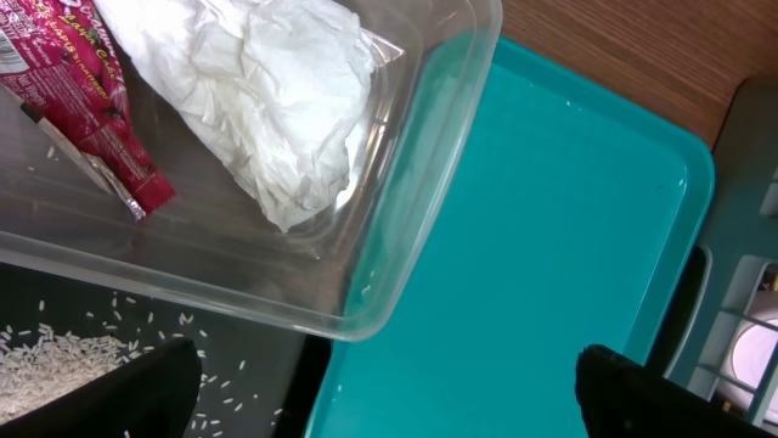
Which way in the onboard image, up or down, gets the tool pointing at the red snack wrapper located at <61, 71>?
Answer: up
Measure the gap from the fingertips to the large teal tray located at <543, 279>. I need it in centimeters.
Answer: 28.2 cm
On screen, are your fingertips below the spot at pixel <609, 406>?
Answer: no
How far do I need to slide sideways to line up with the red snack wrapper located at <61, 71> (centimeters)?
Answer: 16.2 cm to the left
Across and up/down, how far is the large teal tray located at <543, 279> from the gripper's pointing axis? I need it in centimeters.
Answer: 13.4 cm to the right, 12.5 cm down
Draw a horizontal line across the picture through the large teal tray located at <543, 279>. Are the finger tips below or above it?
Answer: below
